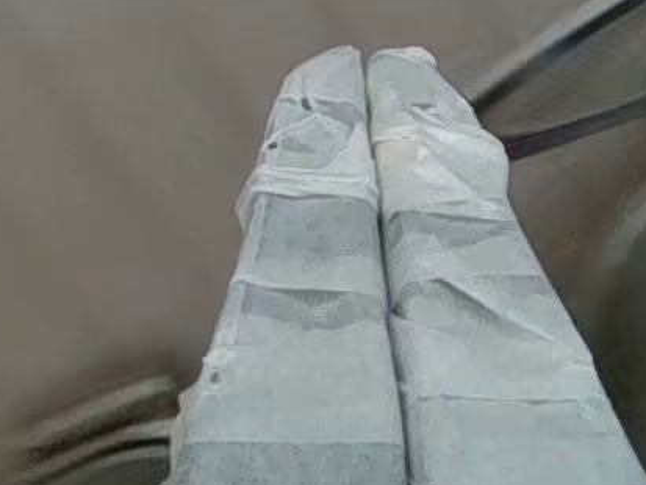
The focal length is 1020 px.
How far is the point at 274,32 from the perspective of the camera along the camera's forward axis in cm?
52.8

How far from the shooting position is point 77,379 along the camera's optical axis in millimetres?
638

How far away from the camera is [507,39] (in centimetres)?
54.0

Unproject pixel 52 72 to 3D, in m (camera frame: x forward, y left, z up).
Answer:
(0.527, 0.144, 0.090)

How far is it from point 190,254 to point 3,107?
0.138 m

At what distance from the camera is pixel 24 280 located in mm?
595

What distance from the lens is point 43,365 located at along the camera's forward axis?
631 millimetres

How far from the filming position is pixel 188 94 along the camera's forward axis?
0.543 metres

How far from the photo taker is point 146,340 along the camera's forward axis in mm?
629

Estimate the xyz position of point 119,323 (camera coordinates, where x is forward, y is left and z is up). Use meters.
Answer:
(0.620, 0.124, -0.048)

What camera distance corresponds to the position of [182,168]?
0.567 metres

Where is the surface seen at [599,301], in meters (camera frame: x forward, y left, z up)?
(0.485, -0.129, -0.026)

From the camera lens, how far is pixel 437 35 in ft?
1.758
